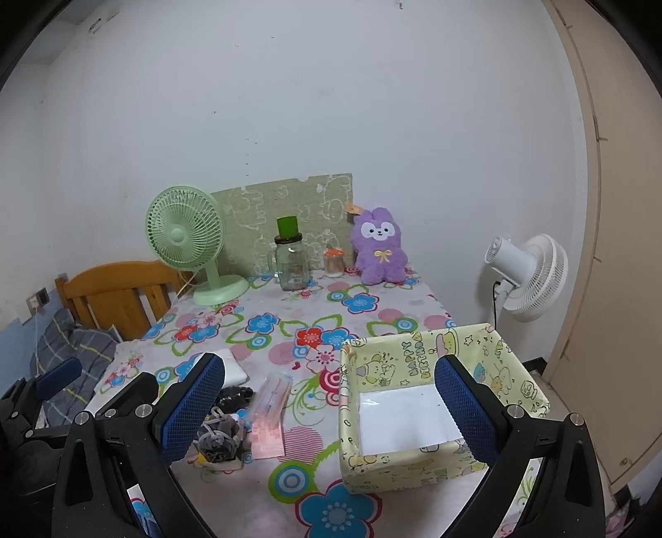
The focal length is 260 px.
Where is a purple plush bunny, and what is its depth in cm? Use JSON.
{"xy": [375, 232], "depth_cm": 66.1}
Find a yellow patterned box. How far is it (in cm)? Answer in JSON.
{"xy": [382, 363], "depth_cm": 29.8}
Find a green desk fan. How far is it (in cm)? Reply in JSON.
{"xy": [185, 219], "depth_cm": 50.5}
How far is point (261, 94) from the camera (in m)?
0.579
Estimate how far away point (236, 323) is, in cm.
54.5
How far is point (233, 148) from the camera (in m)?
0.647
